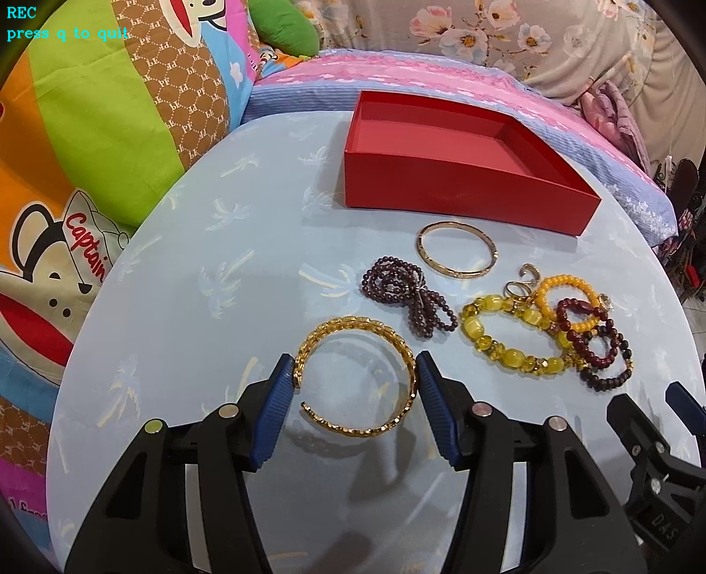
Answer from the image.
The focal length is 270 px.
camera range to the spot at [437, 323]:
14.8 centimetres
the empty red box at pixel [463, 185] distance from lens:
18.3 centimetres
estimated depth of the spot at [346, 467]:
10.3 centimetres
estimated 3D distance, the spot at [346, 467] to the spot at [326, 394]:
3.8 centimetres
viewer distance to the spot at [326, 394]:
12.6 centimetres
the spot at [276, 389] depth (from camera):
8.8 centimetres
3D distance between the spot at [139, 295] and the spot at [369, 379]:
17.4 centimetres
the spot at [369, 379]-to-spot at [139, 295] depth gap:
2.6 centimetres
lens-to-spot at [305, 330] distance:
14.7 centimetres
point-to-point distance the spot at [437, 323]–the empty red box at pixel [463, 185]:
10.9 centimetres
